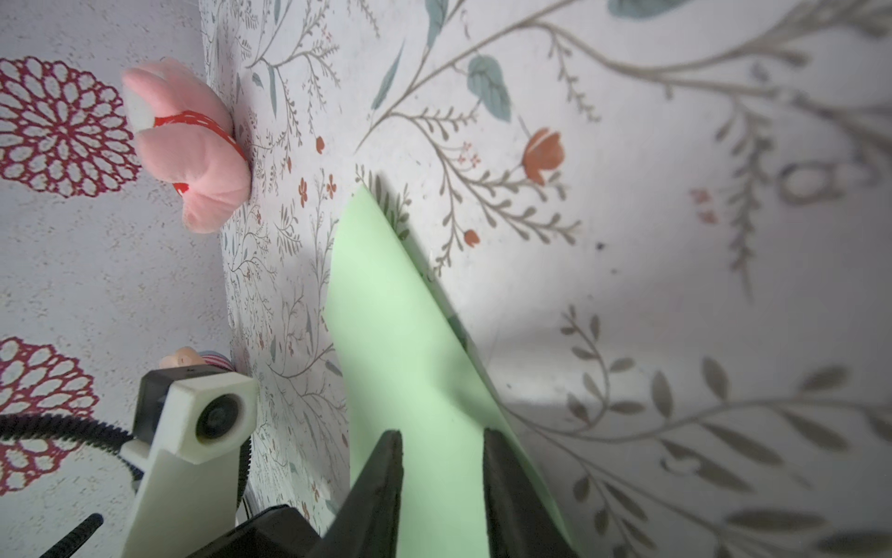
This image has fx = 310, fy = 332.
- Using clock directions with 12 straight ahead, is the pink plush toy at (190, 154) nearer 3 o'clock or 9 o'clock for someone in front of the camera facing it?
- 3 o'clock.
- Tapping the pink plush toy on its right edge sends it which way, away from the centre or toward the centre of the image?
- Away from the centre.
